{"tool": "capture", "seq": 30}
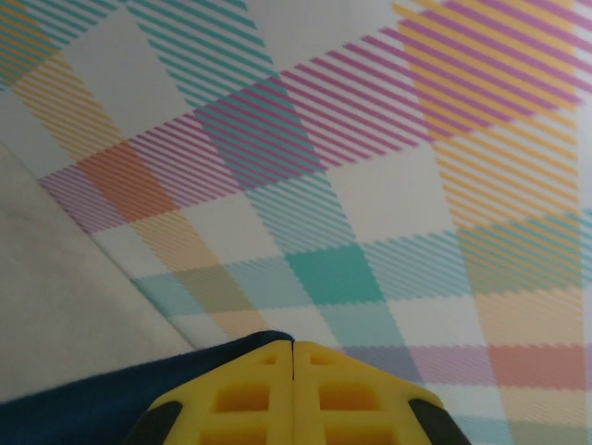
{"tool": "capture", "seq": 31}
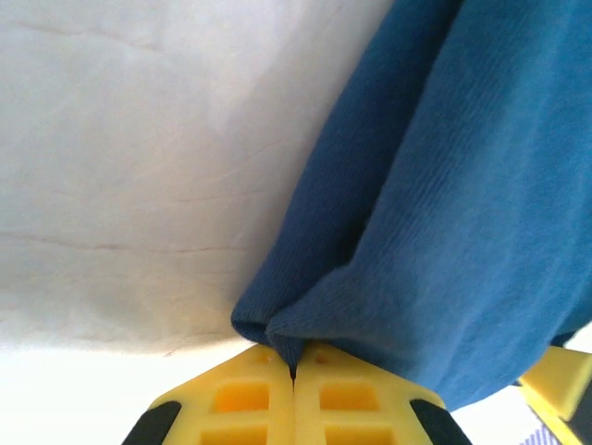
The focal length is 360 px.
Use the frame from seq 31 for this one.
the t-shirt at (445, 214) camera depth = 7.8 cm
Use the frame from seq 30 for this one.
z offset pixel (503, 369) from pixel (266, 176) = 9.0 cm
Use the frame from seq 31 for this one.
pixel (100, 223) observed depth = 6.2 cm
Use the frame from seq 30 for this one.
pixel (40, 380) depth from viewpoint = 39.8 cm
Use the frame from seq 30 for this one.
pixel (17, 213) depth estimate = 40.4 cm
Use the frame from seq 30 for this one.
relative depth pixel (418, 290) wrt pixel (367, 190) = 6.4 cm
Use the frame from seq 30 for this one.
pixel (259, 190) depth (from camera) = 34.5 cm
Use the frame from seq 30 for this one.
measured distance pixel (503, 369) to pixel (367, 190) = 29.2 cm
